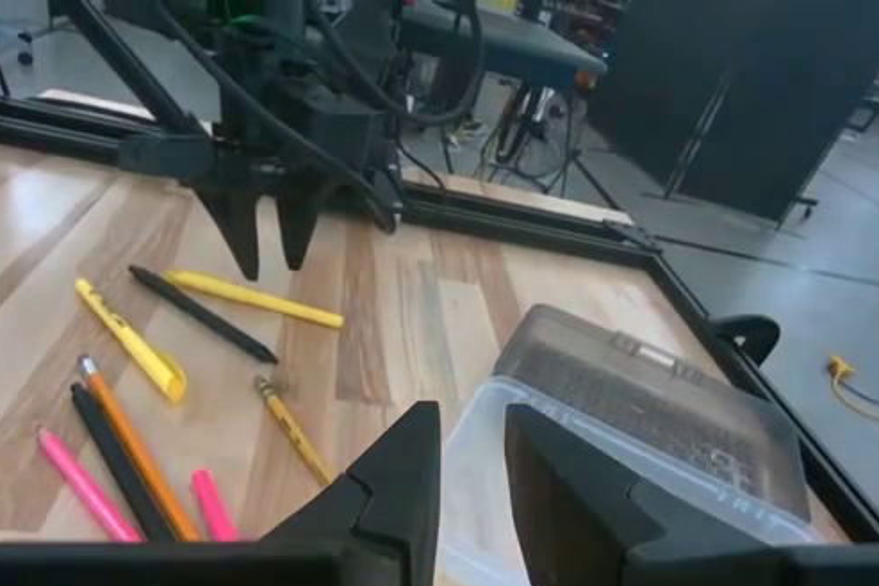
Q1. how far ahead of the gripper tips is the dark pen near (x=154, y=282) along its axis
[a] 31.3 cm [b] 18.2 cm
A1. a

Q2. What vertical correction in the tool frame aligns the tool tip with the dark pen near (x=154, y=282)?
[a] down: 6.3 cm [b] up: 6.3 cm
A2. a

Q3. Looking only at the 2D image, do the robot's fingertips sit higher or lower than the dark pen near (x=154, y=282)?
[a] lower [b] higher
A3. a

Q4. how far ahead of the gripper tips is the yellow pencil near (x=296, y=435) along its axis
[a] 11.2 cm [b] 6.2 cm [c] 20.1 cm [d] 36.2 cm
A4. c

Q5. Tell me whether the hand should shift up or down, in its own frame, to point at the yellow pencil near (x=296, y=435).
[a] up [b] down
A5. b

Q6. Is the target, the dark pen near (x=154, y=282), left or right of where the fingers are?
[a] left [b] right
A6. a

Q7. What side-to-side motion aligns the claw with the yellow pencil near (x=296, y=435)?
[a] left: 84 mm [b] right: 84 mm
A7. a

